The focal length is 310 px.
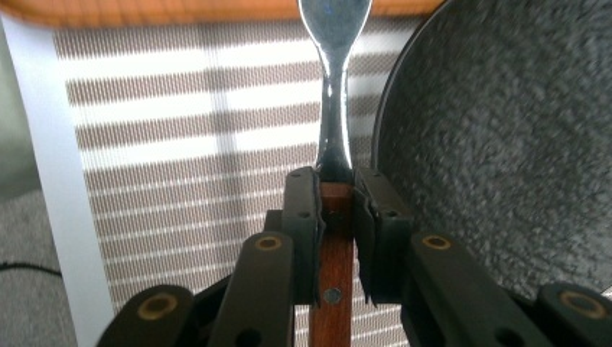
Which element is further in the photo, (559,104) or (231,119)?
(559,104)

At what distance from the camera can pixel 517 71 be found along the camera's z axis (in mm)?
183

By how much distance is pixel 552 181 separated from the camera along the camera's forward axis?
0.656 feet

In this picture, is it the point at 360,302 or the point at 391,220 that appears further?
the point at 360,302

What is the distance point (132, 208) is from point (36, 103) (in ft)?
0.223

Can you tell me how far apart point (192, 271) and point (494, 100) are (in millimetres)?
202

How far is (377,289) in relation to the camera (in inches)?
3.08

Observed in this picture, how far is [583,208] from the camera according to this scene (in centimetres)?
20.5

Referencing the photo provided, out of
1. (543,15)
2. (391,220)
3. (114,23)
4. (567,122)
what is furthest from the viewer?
(567,122)

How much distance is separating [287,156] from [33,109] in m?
0.129

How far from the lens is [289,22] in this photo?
0.551 feet

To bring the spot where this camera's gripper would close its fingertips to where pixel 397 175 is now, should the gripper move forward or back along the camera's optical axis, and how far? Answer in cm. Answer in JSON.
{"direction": "forward", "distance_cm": 6.0}

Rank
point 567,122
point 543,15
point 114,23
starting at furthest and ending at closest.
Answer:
point 567,122
point 543,15
point 114,23

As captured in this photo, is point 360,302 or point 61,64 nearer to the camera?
point 61,64

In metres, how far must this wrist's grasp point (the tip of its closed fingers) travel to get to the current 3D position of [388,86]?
0.076

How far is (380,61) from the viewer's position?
180 millimetres

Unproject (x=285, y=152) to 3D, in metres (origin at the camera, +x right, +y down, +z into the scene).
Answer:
(-0.012, -0.012, 0.178)

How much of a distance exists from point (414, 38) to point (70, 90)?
174 mm

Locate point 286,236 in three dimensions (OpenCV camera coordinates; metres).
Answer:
(-0.004, 0.015, 0.073)

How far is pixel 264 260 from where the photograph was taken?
6.4cm

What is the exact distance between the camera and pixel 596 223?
20.7 cm

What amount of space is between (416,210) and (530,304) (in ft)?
0.401

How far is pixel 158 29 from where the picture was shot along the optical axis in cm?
15.7

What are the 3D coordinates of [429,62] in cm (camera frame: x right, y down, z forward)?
(6.5, -5.8, 16.5)

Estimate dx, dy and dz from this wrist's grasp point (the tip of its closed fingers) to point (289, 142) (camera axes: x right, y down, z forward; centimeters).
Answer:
(-1.8, -2.4, 6.6)

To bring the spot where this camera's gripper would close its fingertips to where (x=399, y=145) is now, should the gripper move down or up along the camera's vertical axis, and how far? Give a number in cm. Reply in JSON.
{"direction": "up", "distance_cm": 2.2}

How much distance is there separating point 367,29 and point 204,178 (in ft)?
0.405
